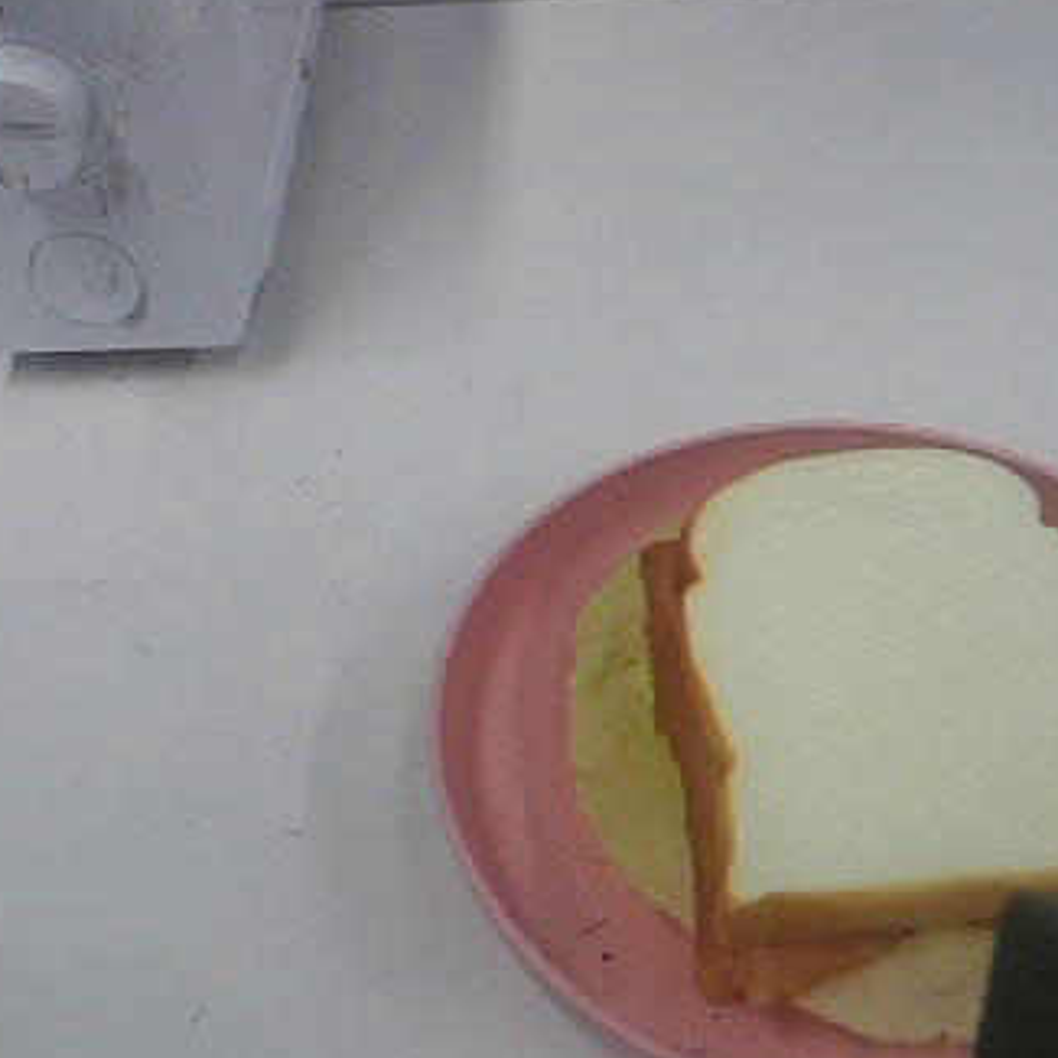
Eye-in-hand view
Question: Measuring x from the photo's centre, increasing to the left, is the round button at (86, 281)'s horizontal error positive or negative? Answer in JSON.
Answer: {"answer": "positive"}

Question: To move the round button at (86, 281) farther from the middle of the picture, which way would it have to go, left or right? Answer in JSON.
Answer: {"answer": "left"}

